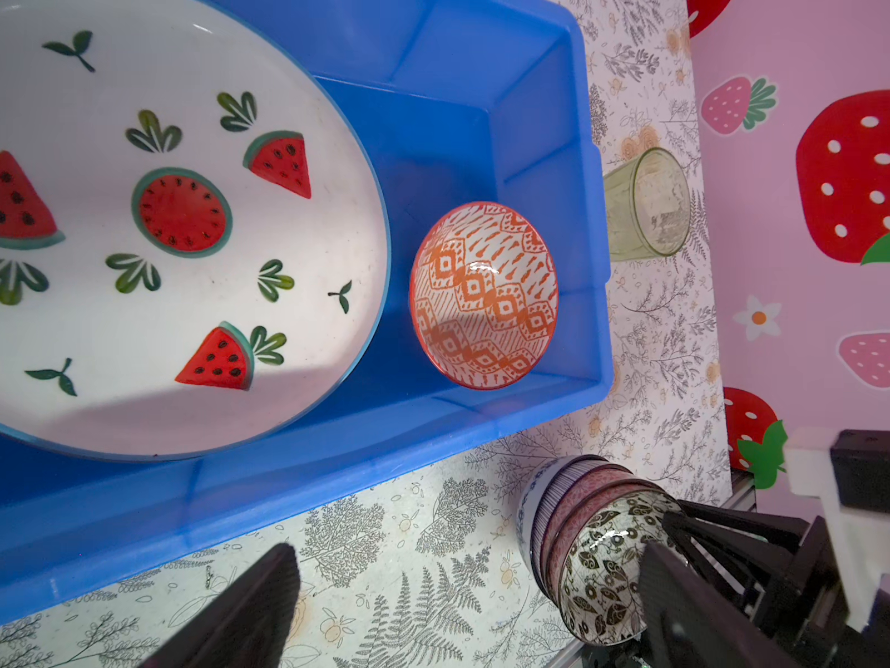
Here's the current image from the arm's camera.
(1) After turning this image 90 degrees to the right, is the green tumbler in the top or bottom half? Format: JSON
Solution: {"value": "bottom"}
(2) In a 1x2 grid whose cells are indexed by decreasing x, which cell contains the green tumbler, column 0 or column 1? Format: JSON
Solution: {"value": "column 0"}
